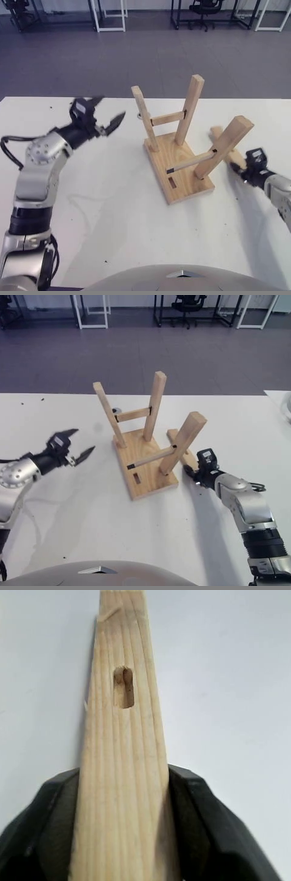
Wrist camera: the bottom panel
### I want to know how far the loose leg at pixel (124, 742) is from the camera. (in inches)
3.5 in.

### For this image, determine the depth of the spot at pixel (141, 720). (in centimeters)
It's 9.4 cm away.

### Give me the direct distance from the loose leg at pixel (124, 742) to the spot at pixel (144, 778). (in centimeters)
Looks like 2.1 cm.

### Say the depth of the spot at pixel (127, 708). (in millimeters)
Its depth is about 98 mm.

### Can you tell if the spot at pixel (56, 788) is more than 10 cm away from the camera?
No.

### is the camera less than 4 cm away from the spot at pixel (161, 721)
No.

